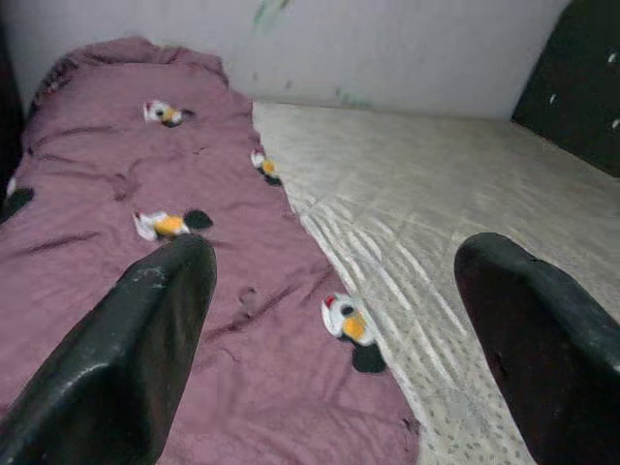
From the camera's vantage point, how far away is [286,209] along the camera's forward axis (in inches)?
30.14

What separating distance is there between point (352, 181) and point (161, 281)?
89.5cm

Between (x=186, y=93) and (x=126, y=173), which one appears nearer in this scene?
(x=126, y=173)

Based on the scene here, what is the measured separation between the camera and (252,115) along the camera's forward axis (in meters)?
1.17

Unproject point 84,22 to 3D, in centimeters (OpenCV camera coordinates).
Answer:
(-60.8, -55.7, 104.1)

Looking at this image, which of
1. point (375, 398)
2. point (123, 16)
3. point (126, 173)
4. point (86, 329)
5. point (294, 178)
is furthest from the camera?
point (123, 16)

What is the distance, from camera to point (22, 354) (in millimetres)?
425

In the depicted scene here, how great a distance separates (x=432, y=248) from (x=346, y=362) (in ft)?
1.21

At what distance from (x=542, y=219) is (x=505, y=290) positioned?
104.3 centimetres

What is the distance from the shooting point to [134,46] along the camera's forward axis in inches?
41.85

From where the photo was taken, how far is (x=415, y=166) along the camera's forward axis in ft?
3.63

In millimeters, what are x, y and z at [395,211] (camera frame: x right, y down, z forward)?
(180, -45, 868)

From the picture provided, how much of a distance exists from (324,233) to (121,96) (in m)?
0.61

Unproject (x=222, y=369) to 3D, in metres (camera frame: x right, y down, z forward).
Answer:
(-0.105, 0.157, 0.451)

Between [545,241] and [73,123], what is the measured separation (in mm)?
1066

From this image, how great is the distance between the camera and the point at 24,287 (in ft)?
1.66

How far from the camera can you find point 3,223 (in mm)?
613

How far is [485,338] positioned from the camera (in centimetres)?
8.8

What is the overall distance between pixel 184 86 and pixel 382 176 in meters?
0.58

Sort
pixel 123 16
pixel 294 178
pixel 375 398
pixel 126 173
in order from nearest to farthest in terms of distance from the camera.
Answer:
1. pixel 375 398
2. pixel 126 173
3. pixel 294 178
4. pixel 123 16

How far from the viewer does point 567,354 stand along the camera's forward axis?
62mm

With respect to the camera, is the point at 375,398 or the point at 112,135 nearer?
the point at 375,398

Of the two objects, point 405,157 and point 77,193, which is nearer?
point 77,193
